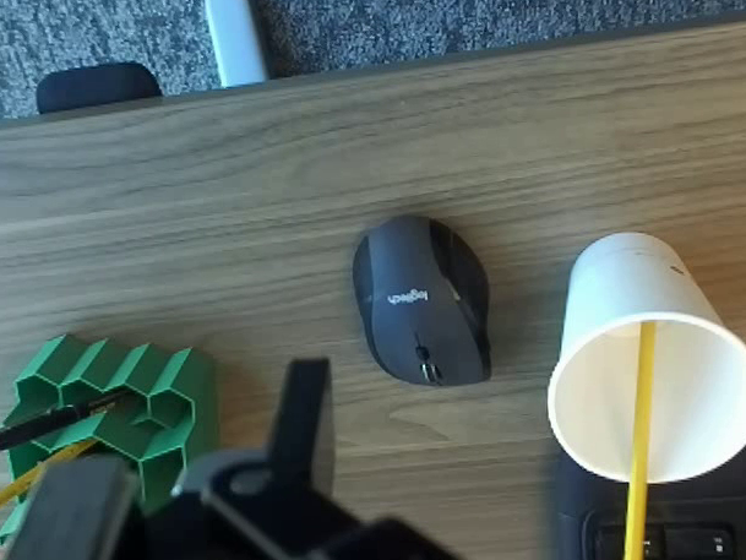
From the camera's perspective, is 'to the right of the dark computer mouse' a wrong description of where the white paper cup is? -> No.
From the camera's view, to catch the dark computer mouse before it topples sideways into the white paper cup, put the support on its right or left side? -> Right.
